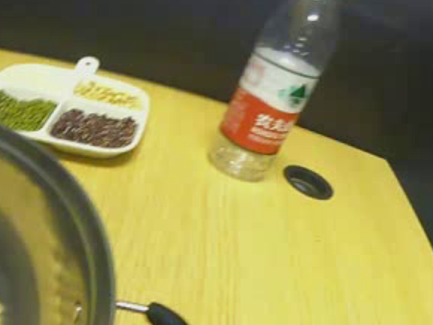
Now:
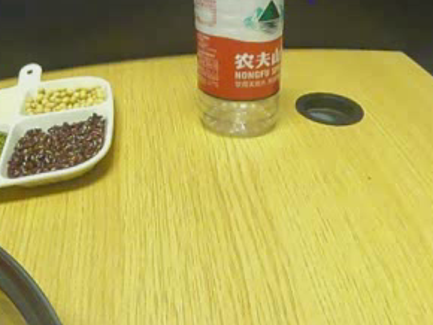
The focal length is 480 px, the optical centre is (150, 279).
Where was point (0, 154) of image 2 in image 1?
[47, 117]
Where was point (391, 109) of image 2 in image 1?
[355, 199]
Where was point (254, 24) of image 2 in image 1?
[284, 96]
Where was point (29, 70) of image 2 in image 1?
[87, 62]
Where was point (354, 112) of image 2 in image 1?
[326, 192]
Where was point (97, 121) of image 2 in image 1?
[130, 123]
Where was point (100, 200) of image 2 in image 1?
[114, 180]
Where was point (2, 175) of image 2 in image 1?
[45, 132]
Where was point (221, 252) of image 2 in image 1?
[191, 251]
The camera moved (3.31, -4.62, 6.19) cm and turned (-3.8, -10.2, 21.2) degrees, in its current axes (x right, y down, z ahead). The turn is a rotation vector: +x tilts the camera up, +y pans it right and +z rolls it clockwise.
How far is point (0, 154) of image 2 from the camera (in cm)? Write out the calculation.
Match in image 1: (47, 117)
Lens distortion: too large to triangulate
Estimated depth ≈ 33.1 cm
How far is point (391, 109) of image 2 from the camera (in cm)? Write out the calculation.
Match in image 1: (355, 199)
Lens distortion: too large to triangulate
Estimated depth ≈ 34.6 cm
